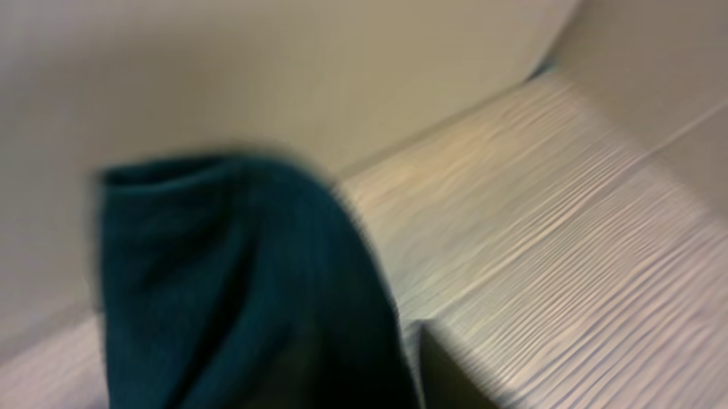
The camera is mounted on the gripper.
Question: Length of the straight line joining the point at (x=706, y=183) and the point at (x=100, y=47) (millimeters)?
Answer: 565 mm

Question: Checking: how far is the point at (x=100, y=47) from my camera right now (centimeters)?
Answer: 16.5 cm

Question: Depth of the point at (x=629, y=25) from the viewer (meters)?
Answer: 0.400 m

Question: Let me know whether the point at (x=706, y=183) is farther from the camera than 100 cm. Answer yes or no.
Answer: no

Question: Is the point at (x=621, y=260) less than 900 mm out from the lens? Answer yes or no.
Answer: yes

